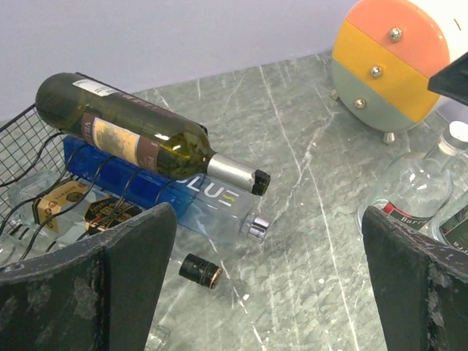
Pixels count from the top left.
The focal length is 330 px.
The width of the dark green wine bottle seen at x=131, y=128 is 73 mm.
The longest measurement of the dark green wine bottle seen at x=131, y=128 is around 293 mm.
